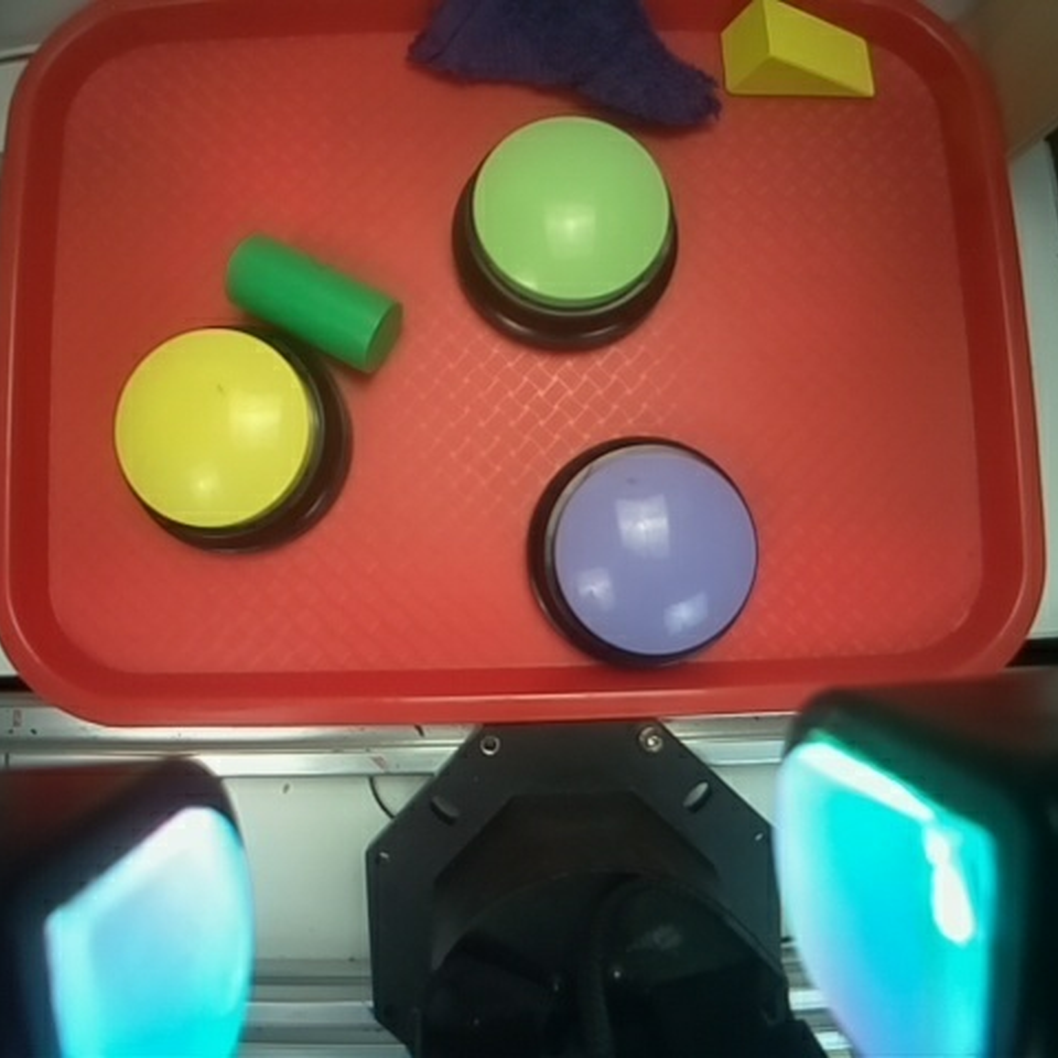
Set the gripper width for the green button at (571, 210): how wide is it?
7.0 centimeters
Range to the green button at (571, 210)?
25.5 centimeters
